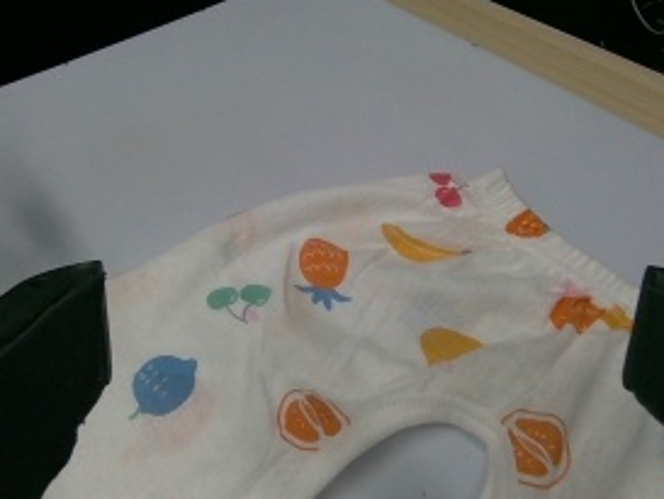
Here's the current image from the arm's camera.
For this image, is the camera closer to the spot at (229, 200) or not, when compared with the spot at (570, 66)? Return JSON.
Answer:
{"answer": true}
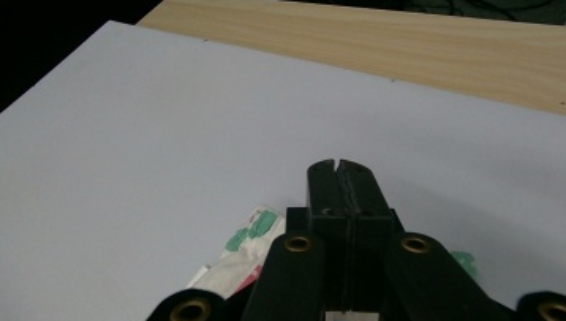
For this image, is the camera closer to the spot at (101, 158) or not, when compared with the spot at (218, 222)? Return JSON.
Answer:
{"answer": false}
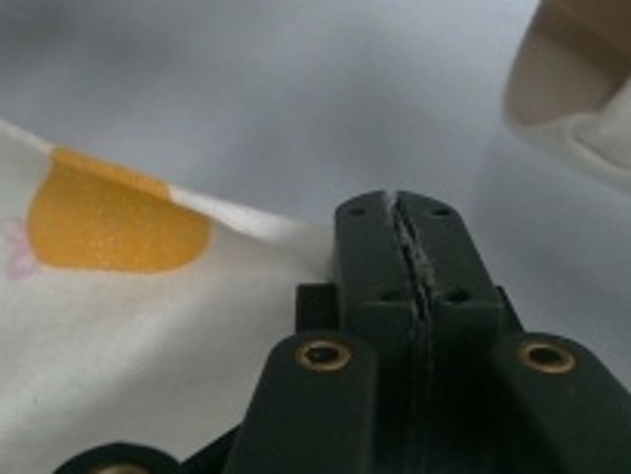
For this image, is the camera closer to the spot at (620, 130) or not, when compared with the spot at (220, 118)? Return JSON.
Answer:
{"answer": true}
